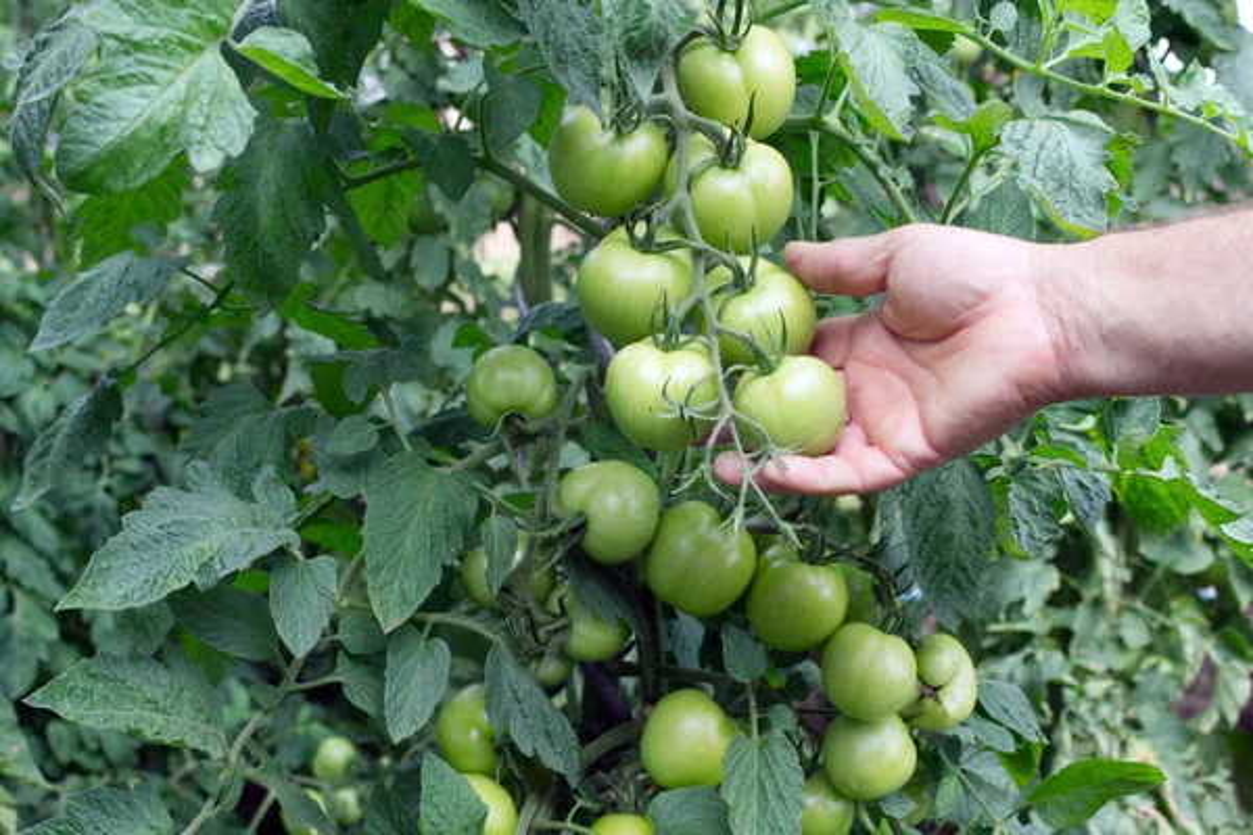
Estimate how far from the lens the large green tomato at (736, 195) is. -> 33.8 in
What's the depth of the spot at pixel (644, 126) in this frame? -> 35.1 in
Would the serrated leaf at (184, 541) be more than 60 in from the camera in this shot? -> No
